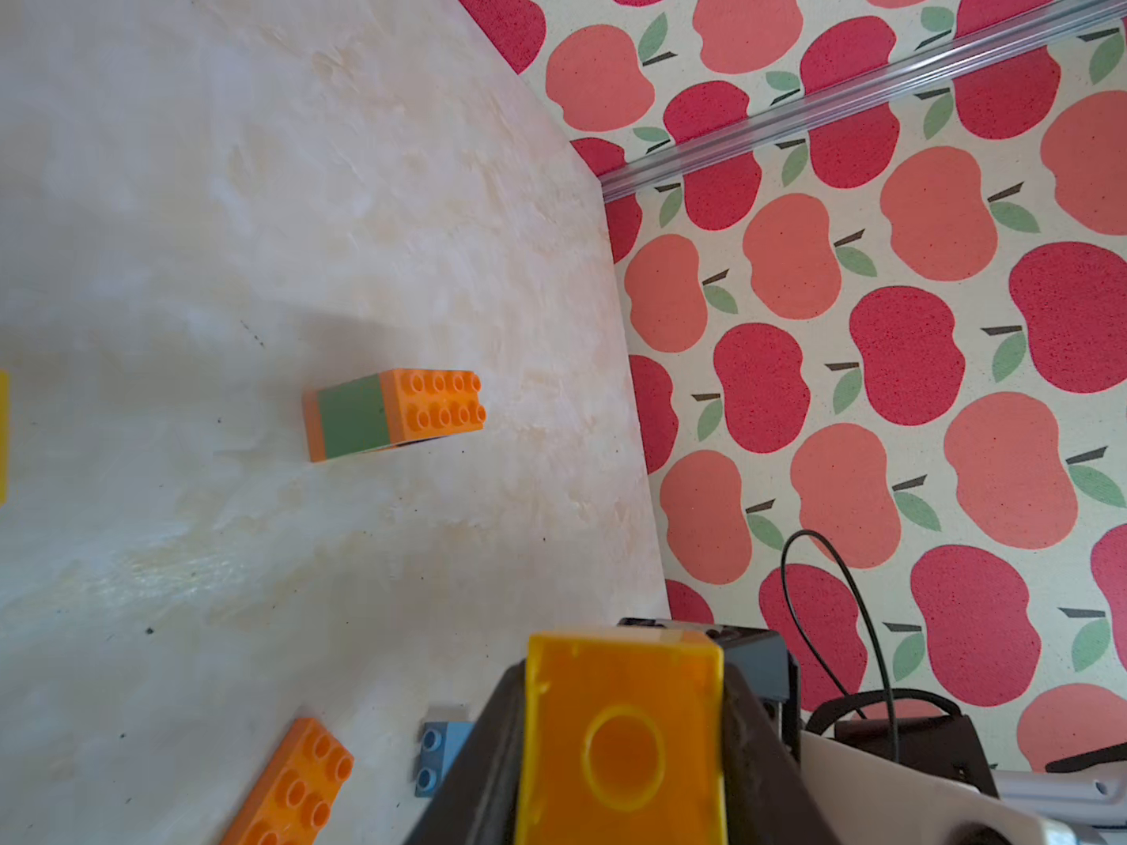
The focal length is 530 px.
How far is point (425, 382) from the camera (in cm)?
26.1
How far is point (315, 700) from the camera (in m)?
0.237
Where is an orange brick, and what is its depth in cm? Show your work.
Position in the image: (285, 815)
Opposite edges: (252, 789), (319, 830)
Span in pixels = √((319 − 252)² + (830 − 789)²) = 79 px
Actual span ≈ 3.1 cm
Distance from the camera = focal length × actual span / span in pixels = 530 × 3.1 / 79 = 20.8 cm
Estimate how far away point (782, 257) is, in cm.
82.2
